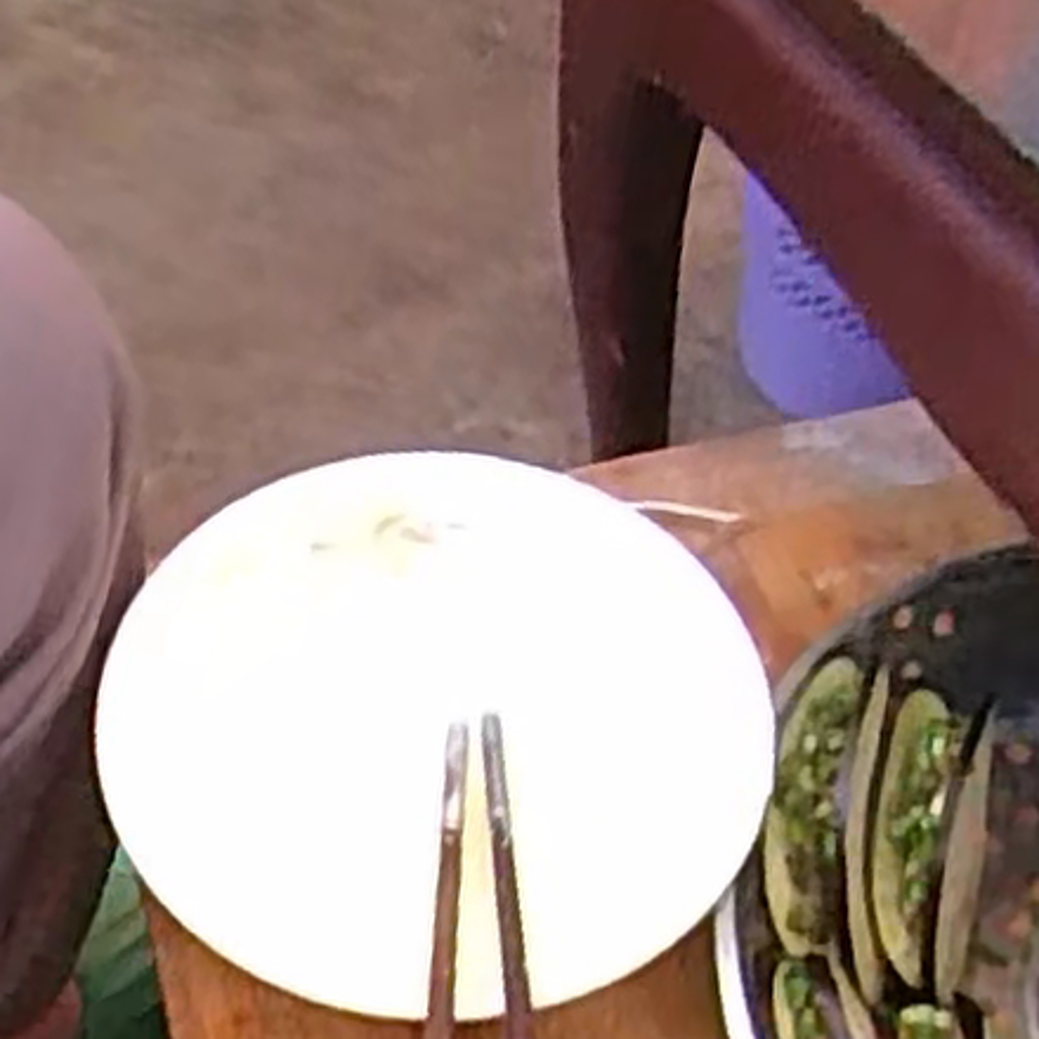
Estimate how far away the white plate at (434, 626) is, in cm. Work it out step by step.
Edges: (95, 734), (774, 734)
Physical size ≈ 20.3 cm
Apparent size = 774 - 95 = 679 px
Focal length ≈ 1610 px
Distance from the camera = focal length · physical size / apparent size = 1610 · 20.3 / 679 = 48.1 cm
